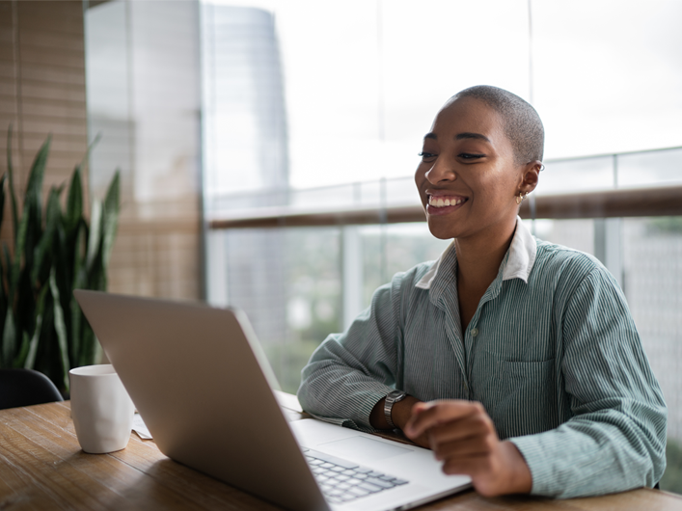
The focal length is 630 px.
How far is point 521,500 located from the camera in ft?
2.73

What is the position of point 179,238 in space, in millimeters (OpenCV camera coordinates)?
(-1076, -113, 4253)

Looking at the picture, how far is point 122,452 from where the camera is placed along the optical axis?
43.5 inches

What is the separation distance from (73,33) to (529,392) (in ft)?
11.8

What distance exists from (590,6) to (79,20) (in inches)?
118

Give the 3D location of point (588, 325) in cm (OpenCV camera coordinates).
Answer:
(42, 12, 107)

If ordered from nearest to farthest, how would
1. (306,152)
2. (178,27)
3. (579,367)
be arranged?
(579,367) → (306,152) → (178,27)

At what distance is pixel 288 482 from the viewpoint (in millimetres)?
789

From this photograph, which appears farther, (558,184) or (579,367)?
(558,184)

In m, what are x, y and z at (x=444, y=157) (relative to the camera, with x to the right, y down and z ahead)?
(0.21, -0.20, 1.29)

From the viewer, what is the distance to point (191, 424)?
938 millimetres

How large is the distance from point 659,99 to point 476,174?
1029 millimetres

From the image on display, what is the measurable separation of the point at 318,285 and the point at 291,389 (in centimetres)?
63

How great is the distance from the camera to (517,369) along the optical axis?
1.20 metres

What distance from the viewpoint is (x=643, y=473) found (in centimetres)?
88

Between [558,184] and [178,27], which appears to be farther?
[178,27]

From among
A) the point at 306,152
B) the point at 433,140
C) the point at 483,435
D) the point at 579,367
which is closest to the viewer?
the point at 483,435

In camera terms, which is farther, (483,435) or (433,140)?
(433,140)

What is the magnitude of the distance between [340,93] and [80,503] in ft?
8.66

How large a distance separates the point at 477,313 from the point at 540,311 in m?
0.13

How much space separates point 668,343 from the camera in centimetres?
194

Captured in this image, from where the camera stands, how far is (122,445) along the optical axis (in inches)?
44.0

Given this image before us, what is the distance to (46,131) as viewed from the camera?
145 inches
